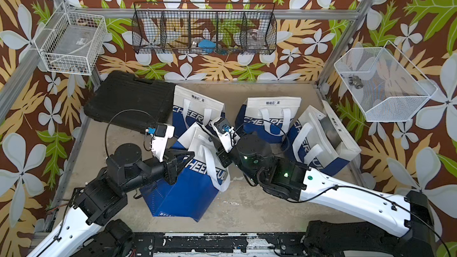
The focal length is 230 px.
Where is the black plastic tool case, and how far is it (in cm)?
(123, 100), 105.2 cm
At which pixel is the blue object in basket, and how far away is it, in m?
(207, 45), 0.964 m
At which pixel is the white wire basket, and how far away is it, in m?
(69, 41), 0.871 m
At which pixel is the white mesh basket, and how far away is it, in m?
(385, 87), 0.835 m
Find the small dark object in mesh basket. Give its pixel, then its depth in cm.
(355, 81), 86.5 cm
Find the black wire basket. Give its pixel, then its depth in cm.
(191, 28), 99.2 cm
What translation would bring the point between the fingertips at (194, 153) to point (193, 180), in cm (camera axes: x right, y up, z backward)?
-0.4, -8.2, -1.8
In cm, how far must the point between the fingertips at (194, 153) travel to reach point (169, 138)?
9.9
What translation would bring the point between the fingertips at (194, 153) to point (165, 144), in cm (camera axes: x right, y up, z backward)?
-7.1, 3.5, 6.7
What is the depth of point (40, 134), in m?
0.812
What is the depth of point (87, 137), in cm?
103.9
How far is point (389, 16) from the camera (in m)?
0.821
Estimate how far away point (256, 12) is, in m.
0.938
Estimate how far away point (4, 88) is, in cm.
64.2
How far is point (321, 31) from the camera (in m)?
1.043
